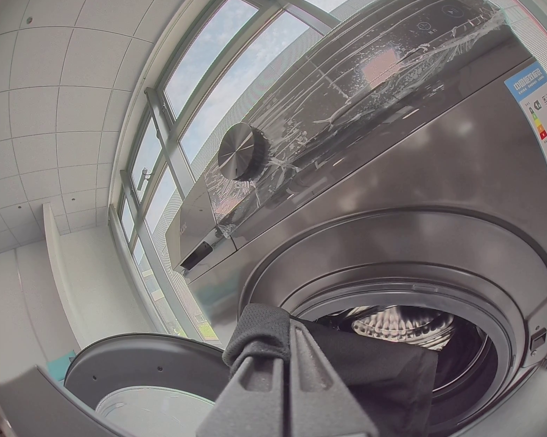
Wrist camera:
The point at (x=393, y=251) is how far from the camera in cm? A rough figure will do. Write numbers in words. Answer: thirteen centimetres
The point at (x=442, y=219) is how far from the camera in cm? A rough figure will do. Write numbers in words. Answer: ten centimetres
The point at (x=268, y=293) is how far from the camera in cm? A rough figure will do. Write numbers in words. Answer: twenty-two centimetres
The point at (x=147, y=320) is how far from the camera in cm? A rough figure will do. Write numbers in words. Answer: two hundred fifty-one centimetres
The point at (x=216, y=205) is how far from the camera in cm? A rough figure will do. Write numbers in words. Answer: twenty-two centimetres
